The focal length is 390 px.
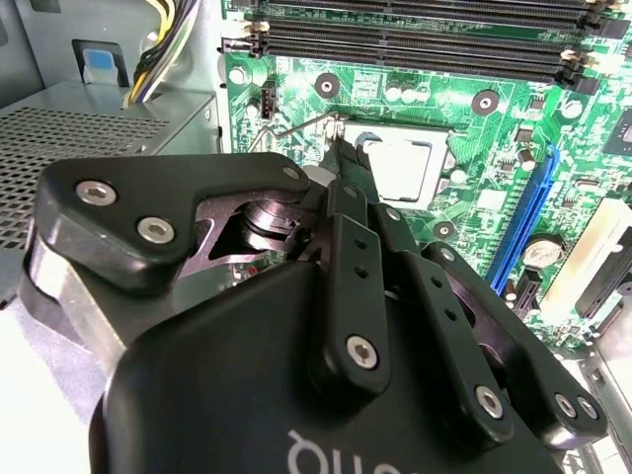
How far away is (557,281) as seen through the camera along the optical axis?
23.7 cm

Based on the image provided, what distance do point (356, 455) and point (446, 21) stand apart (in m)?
0.169

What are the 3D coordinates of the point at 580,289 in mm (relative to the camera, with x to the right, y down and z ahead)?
(154, 31, 224)

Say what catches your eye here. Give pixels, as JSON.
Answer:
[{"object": "thin wire lever", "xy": [298, 127]}]

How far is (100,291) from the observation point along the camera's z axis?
0.229 feet

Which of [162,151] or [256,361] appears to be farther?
[162,151]

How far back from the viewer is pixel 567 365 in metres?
0.264

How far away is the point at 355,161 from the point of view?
174mm

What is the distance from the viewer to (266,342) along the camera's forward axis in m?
0.071

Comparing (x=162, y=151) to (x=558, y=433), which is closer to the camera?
(x=558, y=433)

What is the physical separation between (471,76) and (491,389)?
0.147 m

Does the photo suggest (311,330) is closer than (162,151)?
Yes

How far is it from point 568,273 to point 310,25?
198 millimetres

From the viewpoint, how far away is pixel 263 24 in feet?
0.556

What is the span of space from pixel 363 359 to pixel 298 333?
0.014m

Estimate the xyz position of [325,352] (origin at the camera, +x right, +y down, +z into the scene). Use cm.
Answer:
(0.2, 2.0, 6.7)

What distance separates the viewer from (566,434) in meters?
0.084

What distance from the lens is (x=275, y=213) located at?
120 mm
